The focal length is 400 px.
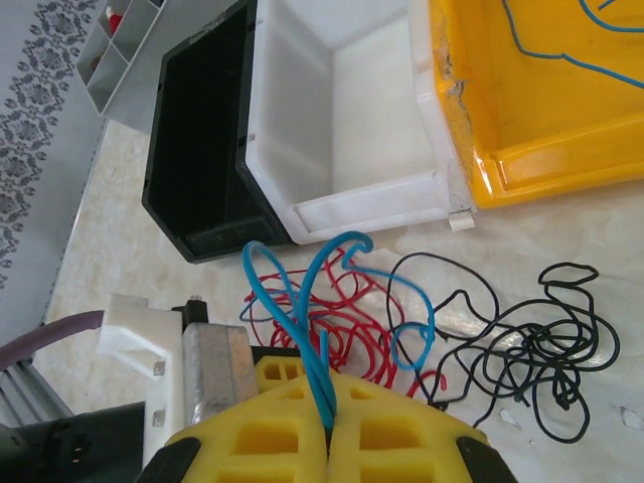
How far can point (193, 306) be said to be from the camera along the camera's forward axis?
0.521ft

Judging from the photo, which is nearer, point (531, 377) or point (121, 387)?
point (531, 377)

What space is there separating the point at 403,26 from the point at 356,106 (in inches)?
2.58

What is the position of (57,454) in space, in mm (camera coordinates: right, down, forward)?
(-118, 93, 174)

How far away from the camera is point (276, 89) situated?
0.265 m

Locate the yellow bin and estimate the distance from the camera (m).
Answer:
[543,101], 0.218 m

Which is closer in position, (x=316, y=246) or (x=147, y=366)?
(x=147, y=366)

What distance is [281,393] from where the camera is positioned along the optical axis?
0.080 metres

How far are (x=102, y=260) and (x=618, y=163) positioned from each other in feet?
1.762

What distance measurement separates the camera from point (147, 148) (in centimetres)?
50.1

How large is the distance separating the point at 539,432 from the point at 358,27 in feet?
0.974

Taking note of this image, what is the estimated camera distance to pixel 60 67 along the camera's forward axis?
2.067 feet

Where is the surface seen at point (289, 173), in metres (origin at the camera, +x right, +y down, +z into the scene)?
(-0.022, -0.047, 0.259)

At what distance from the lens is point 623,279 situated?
0.600 ft

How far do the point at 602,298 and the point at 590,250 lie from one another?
0.079ft

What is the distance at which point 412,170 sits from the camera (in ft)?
0.855

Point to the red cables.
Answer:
[352, 322]

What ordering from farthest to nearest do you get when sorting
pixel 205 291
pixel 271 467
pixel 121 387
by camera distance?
pixel 121 387, pixel 205 291, pixel 271 467

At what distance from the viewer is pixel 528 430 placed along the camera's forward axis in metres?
0.193
